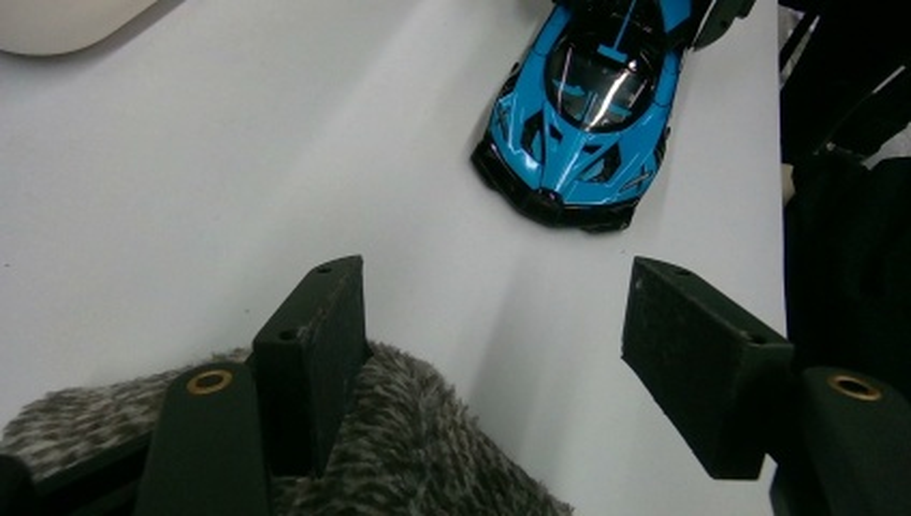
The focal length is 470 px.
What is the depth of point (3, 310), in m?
0.140
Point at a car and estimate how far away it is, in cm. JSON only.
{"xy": [568, 155], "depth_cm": 17.2}
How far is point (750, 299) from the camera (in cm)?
18.0
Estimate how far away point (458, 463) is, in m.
0.113
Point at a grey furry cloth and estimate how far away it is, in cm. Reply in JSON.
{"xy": [415, 463], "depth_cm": 9.3}
